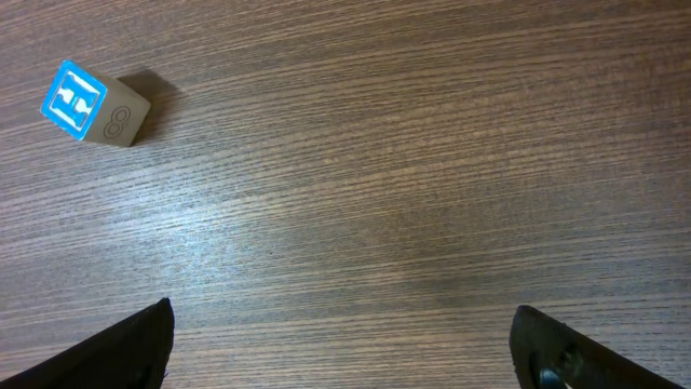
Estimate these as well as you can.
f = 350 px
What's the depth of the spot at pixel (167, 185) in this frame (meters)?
0.197 meters.

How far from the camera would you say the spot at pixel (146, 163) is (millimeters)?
200 millimeters.

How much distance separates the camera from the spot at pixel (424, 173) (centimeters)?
17.2 centimeters.

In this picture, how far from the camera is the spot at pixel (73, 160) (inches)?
8.2 inches.

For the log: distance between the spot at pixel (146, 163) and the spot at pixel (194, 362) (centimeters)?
11.6 centimeters.

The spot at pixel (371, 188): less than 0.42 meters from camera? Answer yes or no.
Yes.

